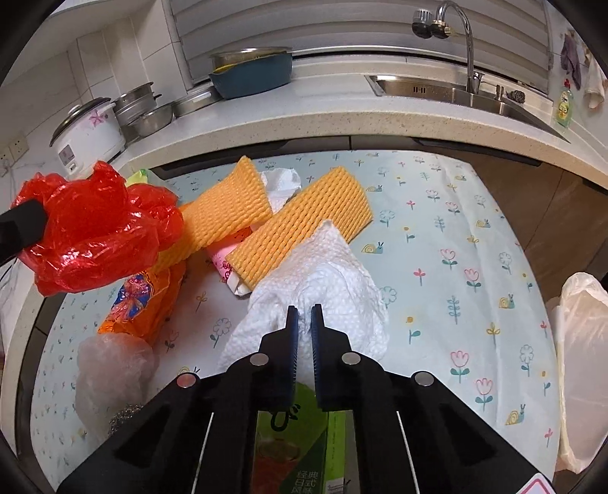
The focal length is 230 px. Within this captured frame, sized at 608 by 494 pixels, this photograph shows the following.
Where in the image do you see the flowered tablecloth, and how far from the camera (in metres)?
(475, 235), 0.198 metres

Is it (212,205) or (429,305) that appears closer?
(429,305)

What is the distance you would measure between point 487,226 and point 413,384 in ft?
0.745

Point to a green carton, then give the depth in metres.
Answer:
(304, 448), 0.097 metres

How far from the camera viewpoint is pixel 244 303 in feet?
0.640

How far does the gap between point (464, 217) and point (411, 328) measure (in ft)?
0.497

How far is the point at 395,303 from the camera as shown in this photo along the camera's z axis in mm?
171

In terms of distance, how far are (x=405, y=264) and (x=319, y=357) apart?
0.140m

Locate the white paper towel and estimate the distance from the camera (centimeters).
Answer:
[333, 273], 14.0 centimeters

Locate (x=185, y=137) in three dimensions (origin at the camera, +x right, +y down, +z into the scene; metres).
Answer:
(-0.236, -0.232, 0.378)

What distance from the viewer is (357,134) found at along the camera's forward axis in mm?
333

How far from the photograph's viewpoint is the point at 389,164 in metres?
0.307

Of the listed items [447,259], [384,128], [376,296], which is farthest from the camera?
[384,128]

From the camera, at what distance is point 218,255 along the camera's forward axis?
7.81 inches

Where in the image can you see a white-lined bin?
(581, 342)

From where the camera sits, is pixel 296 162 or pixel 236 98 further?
pixel 236 98

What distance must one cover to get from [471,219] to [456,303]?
0.379 feet

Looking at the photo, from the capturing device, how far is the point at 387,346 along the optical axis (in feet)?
0.474

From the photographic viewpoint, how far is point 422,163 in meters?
0.300

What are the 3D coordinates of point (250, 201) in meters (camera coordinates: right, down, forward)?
(-0.044, -0.044, 0.184)

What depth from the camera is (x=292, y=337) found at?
0.096m
